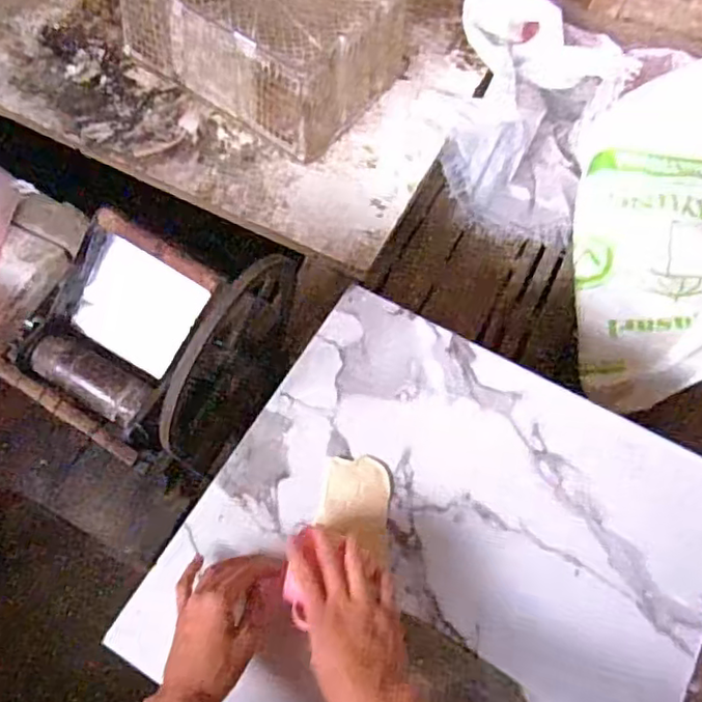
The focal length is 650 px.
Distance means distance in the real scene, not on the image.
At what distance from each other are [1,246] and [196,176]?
36.1 centimetres

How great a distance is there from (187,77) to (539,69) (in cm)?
71.4

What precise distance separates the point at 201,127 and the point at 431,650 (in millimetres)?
998

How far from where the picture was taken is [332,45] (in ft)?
3.671

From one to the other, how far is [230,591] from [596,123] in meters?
1.212

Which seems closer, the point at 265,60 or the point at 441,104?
the point at 265,60

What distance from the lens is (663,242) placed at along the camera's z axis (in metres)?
1.217

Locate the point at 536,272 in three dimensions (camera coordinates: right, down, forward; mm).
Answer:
(365, -154, 1364)

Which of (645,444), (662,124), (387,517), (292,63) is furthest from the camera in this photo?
(662,124)

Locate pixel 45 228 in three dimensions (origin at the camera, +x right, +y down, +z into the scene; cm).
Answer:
(-54.3, -21.4, 110.6)

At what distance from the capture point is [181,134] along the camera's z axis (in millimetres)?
1210

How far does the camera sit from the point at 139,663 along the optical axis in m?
0.594

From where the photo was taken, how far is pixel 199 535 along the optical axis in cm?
65.9

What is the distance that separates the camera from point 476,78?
132.8 centimetres

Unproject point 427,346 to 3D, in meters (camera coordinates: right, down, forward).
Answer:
(0.087, -0.002, 0.791)

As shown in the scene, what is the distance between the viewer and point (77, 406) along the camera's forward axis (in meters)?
0.712

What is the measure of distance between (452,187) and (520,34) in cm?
36.0

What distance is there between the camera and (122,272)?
1.146 m

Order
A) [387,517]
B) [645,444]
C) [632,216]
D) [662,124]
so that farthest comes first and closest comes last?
[662,124] > [632,216] > [645,444] > [387,517]

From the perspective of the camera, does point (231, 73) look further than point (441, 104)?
No

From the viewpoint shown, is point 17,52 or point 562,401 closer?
point 562,401

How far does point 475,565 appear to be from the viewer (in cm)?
68.1

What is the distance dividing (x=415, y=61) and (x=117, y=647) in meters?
1.196
